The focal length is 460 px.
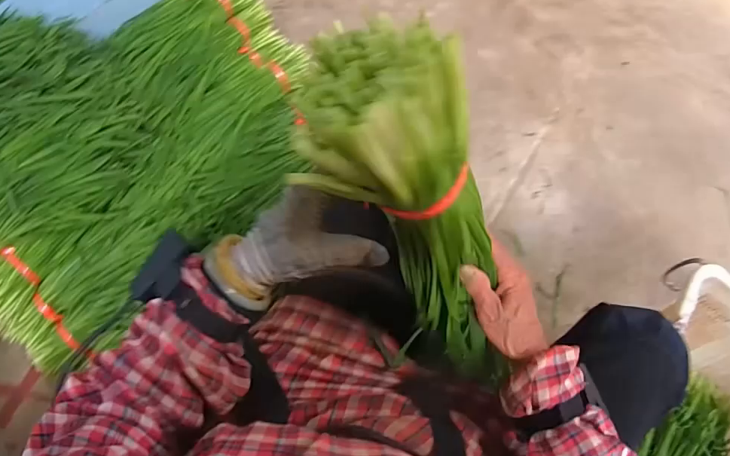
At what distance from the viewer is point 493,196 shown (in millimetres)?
1052

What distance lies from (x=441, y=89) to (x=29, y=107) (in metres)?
0.753

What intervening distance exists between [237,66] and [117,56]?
263 mm

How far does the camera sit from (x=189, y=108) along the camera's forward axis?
2.785 feet

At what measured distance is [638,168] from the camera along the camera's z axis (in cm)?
114.2

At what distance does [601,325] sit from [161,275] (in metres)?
0.510

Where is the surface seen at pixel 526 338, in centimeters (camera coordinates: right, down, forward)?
(14.6, 10.5, 40.1)

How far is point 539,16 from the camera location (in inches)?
53.98

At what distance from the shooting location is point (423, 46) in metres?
0.250

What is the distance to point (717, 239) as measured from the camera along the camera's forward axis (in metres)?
1.053

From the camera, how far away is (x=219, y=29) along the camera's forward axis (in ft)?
2.930

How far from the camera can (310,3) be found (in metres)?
1.417

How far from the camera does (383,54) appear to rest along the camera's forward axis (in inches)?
9.89

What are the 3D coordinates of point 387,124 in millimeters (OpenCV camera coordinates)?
(11, -54, 237)

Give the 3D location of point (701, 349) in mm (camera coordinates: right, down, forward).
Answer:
(698, 290, 768)

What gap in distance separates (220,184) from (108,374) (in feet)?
1.856
